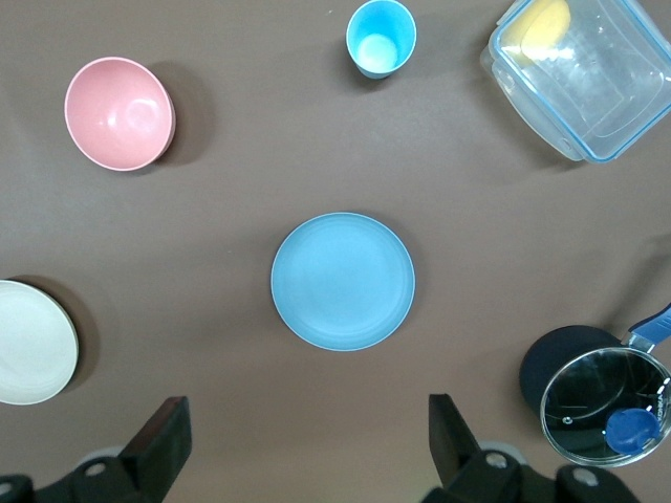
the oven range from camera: Not in view
